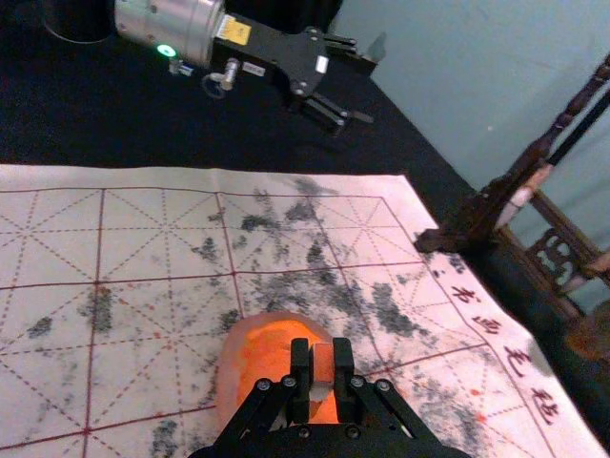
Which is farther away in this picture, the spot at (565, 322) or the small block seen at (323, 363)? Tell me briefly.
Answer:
It's the spot at (565, 322).
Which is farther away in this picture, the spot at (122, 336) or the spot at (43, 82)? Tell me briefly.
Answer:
It's the spot at (43, 82).
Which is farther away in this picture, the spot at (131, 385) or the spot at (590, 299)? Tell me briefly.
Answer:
It's the spot at (590, 299).
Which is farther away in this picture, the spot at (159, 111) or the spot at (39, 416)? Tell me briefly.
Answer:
It's the spot at (159, 111).
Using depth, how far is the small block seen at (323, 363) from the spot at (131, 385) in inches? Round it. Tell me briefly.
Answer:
5 inches
